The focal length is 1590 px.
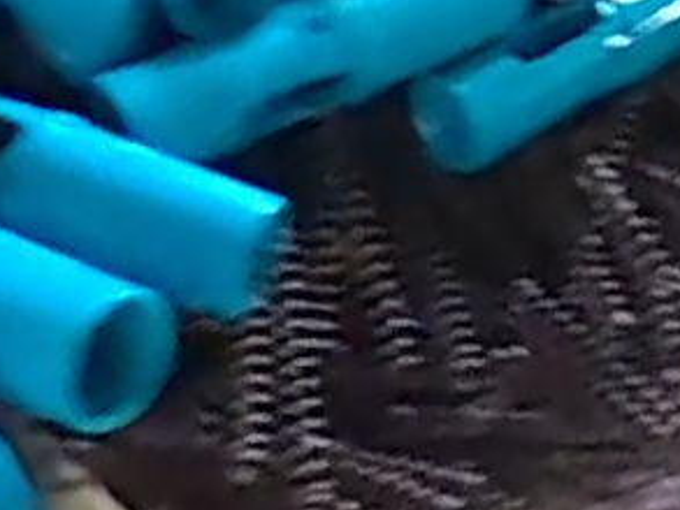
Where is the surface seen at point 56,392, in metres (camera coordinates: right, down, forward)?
(-0.055, 0.027, 0.319)

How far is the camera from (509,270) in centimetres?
45.2

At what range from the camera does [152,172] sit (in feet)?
1.203

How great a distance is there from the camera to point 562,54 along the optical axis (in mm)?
445

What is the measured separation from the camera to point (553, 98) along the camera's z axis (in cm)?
44.5

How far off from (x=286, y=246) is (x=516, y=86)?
0.085 meters

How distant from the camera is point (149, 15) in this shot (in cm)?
39.9

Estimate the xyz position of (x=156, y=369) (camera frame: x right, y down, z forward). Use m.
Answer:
(-0.037, 0.023, 0.328)

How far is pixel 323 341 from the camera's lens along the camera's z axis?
40.7 centimetres

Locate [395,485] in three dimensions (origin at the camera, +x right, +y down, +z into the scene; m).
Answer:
(0.014, 0.058, 0.401)

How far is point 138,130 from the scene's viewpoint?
38.5 centimetres

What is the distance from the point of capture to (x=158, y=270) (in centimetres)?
37.0

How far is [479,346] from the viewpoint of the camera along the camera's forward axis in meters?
0.421
